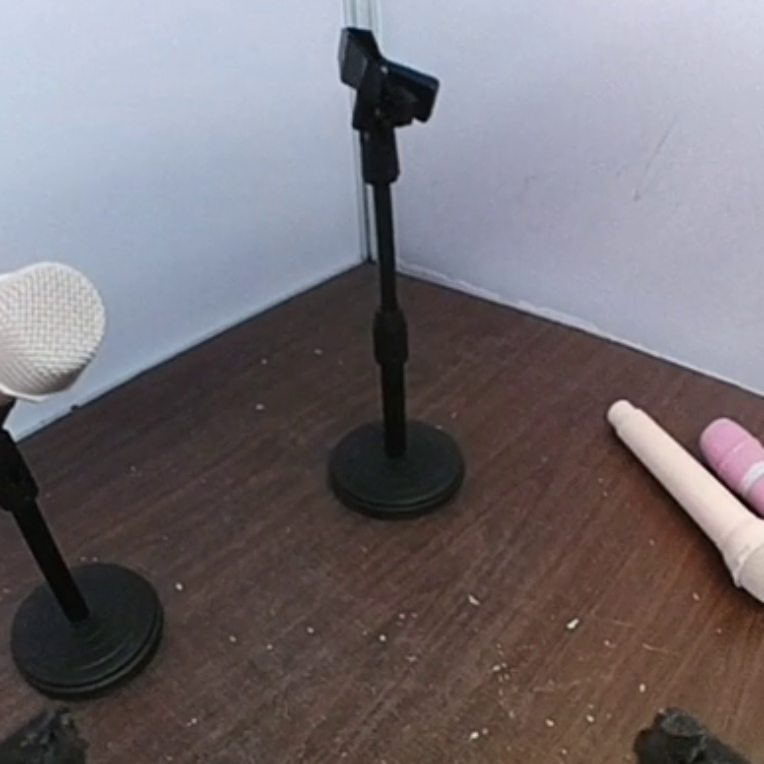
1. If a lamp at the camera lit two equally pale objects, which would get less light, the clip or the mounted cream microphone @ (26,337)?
the clip
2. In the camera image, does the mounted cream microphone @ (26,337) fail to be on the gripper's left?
no
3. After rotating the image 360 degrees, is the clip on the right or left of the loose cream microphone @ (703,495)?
left
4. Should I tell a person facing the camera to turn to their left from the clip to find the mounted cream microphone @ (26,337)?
no
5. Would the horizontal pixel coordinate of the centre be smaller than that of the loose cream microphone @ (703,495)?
yes
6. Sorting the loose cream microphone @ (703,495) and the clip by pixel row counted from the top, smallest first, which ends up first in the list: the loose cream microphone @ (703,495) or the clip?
the clip
